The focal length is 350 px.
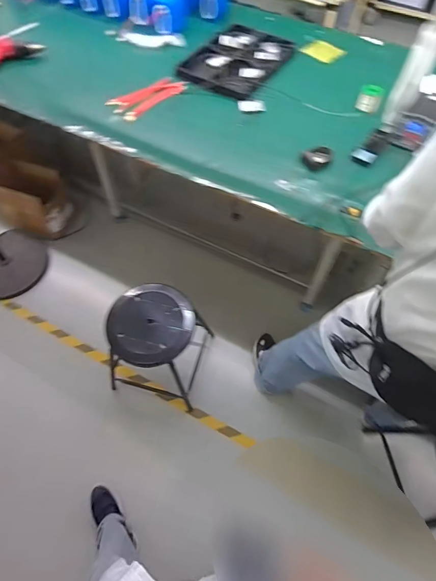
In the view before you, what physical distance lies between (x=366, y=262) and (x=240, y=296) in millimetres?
1436

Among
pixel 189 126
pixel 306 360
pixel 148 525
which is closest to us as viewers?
pixel 306 360

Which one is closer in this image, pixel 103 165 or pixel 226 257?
pixel 103 165

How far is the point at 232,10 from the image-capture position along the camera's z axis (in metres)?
1.780

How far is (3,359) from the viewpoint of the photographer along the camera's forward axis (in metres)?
1.900

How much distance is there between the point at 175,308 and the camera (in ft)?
4.027

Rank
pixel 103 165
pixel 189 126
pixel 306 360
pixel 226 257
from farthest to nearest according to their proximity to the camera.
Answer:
1. pixel 226 257
2. pixel 103 165
3. pixel 189 126
4. pixel 306 360

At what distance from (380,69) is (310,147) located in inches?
22.71

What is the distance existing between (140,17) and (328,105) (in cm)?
97.8

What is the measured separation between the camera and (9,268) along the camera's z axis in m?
1.739

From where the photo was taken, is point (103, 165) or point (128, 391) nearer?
point (128, 391)

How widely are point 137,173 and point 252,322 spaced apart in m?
1.405

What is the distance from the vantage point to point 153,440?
1544mm

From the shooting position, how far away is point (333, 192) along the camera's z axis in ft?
3.686

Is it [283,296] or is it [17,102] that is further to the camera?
[283,296]

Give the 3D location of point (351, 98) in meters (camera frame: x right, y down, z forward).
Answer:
(0.523, -0.750, 1.381)

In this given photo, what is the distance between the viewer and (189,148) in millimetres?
1264

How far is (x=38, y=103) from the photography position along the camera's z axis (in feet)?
5.541

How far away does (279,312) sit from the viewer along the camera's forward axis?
2576mm

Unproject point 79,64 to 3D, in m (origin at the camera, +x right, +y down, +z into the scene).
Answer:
(-0.686, -1.118, 1.744)

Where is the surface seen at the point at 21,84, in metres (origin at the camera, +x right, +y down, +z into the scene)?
(-0.888, -0.931, 1.593)

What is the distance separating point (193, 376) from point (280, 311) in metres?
1.265

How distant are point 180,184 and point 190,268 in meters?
0.661
